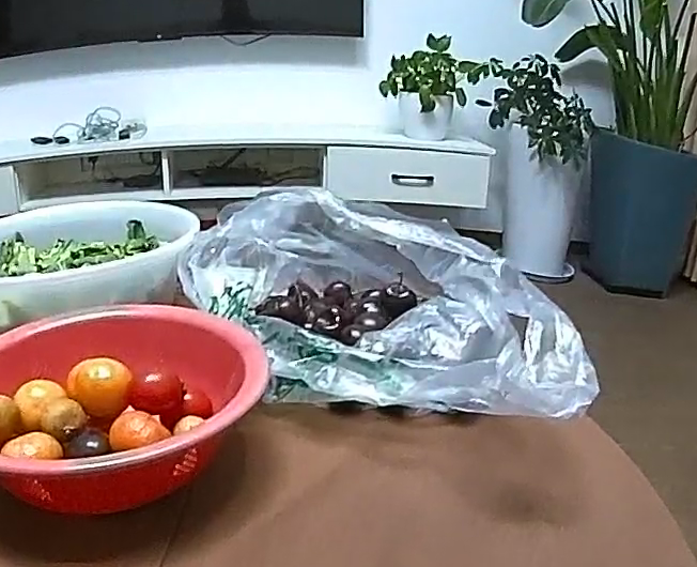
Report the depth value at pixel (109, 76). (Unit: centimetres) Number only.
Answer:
212.6
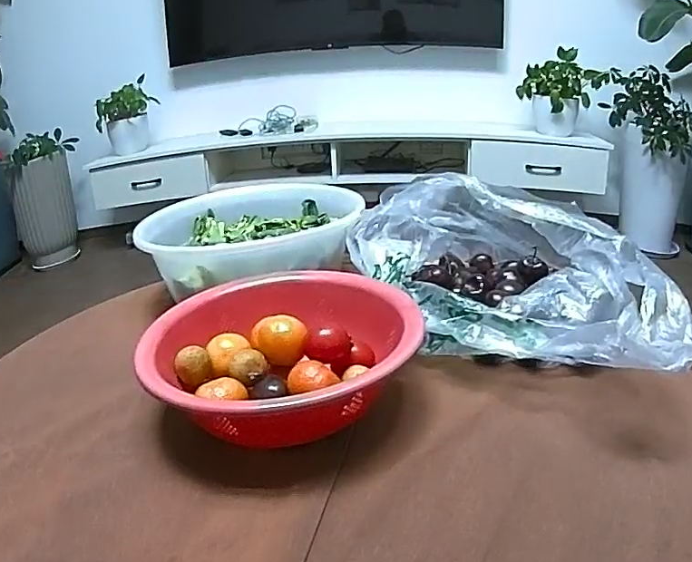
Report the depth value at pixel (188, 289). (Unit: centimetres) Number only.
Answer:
50.2
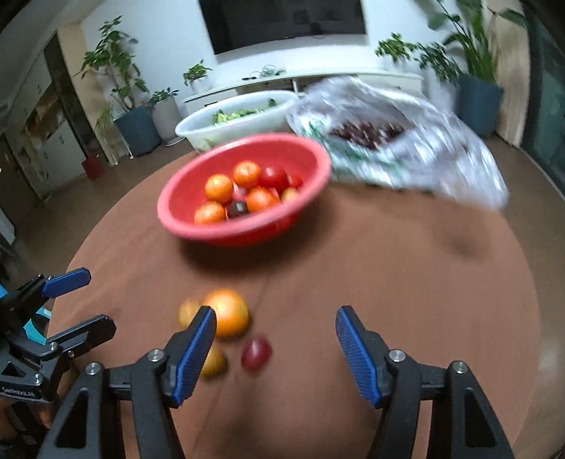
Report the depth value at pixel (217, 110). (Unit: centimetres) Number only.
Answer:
46.4
